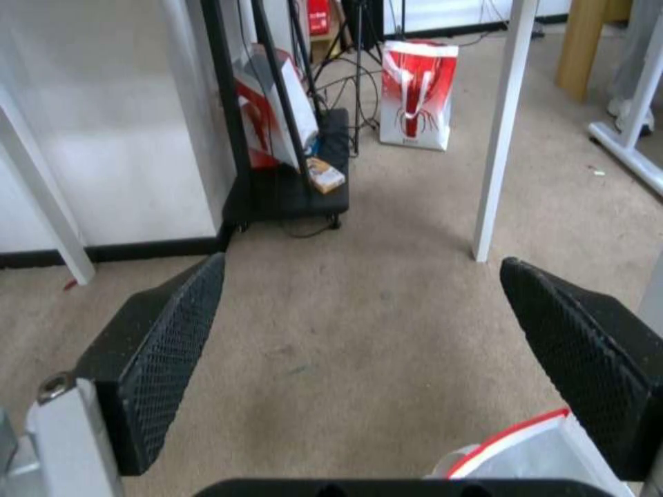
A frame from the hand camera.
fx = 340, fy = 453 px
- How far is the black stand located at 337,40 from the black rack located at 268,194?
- The distance is about 55.8 in.
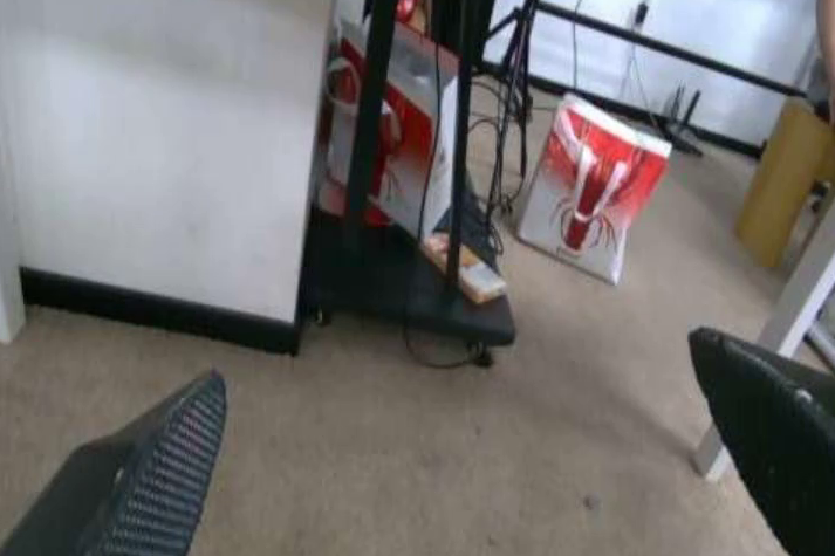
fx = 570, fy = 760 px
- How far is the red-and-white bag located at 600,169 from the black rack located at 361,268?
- The distance is about 26.7 in.
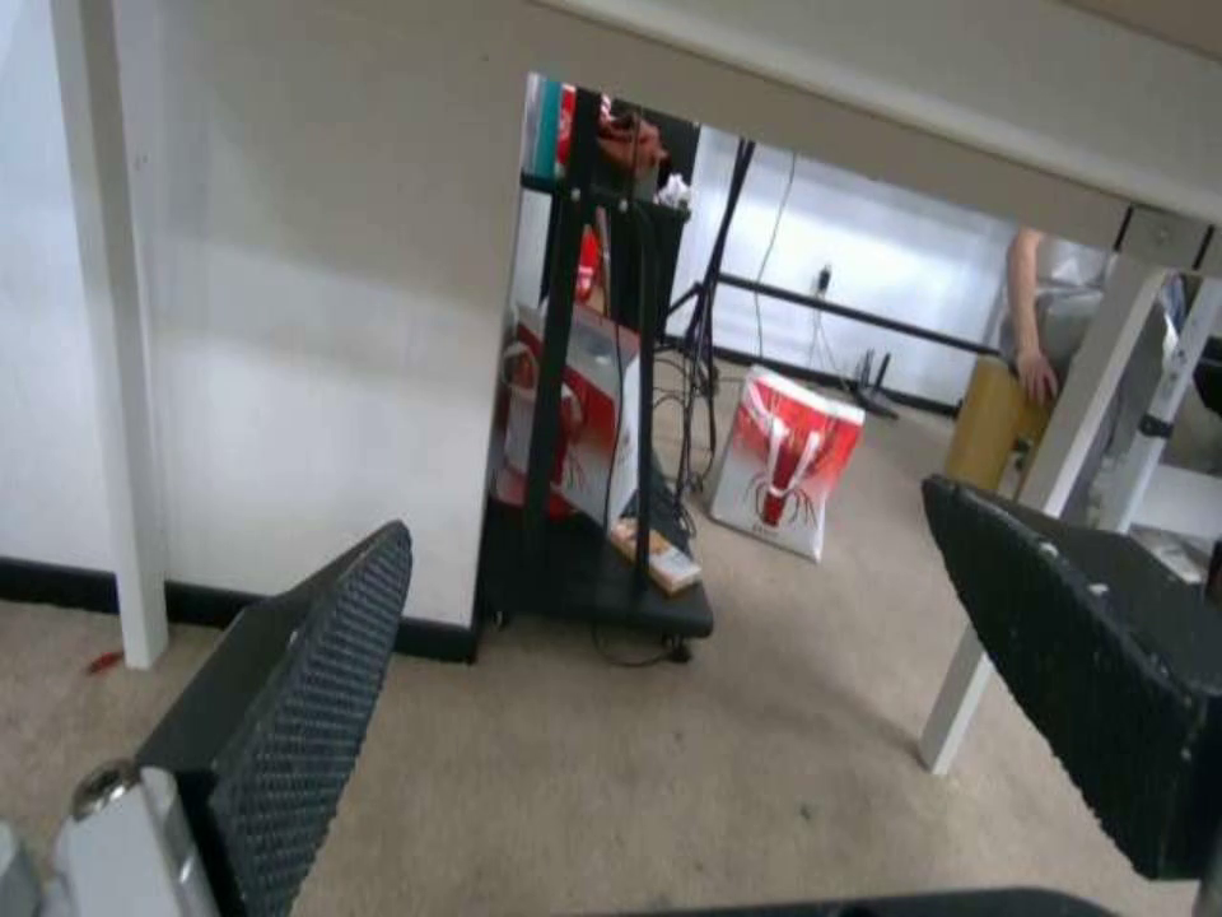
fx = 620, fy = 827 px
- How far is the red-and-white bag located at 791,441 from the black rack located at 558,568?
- The distance is about 25.9 in.
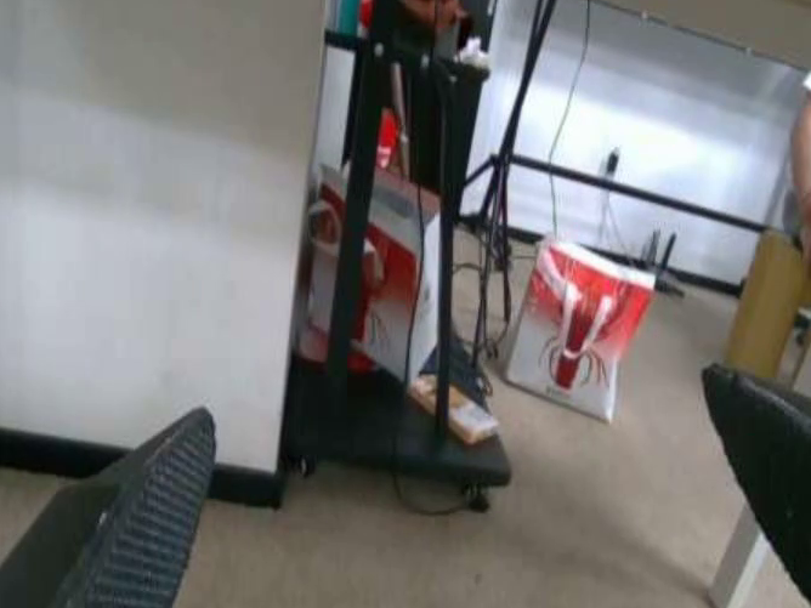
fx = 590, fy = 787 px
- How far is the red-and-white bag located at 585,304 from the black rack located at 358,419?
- The distance is about 26.1 in.
